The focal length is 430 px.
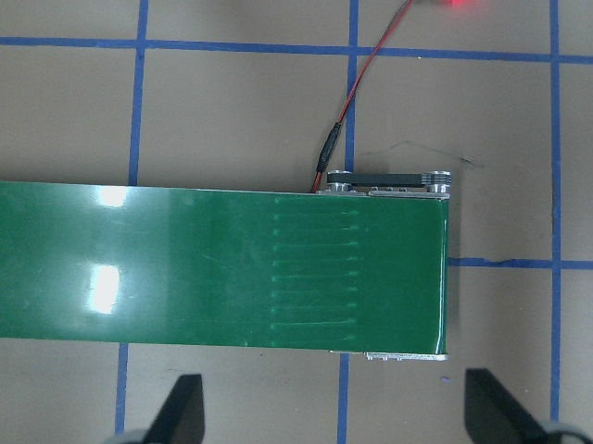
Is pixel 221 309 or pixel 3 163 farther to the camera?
pixel 3 163

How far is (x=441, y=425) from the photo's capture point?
0.475 m

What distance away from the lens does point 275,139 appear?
48.2 cm

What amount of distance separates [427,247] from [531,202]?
0.531ft

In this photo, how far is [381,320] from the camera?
0.413 metres

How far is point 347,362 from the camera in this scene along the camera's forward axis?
47.5cm

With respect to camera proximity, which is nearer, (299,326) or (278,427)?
(299,326)

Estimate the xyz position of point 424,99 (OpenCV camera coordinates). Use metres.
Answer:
(0.141, -0.139, 0.487)

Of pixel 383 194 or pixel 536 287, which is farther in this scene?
pixel 536 287

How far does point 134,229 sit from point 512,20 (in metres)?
0.477

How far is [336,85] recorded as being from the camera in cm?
48.5

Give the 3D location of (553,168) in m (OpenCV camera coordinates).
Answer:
(0.289, -0.060, 0.488)

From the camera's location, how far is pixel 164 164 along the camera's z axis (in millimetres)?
478

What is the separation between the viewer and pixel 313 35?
48.7cm

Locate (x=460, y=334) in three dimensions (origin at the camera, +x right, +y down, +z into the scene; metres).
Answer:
(0.179, 0.127, 0.479)

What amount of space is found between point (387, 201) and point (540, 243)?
0.204 metres

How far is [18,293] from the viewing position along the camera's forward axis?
1.341 ft

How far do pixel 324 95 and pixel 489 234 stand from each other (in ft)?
0.799

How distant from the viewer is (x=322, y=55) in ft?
1.594

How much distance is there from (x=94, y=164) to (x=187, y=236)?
0.155m

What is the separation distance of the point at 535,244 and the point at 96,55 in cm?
53.8
